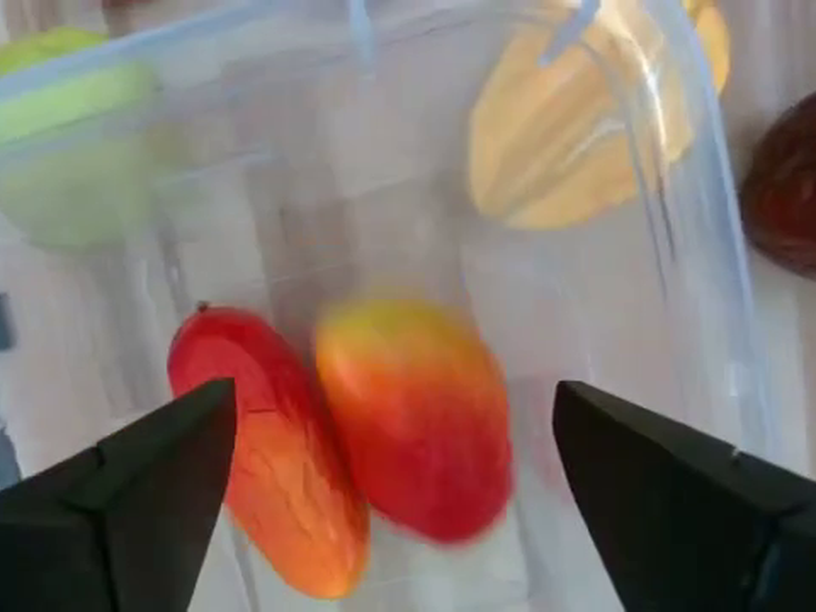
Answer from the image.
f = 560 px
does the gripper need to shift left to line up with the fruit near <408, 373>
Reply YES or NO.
NO
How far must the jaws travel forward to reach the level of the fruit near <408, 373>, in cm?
6.9
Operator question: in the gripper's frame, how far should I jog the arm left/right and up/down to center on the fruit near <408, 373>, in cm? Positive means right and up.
1.1, -2.9
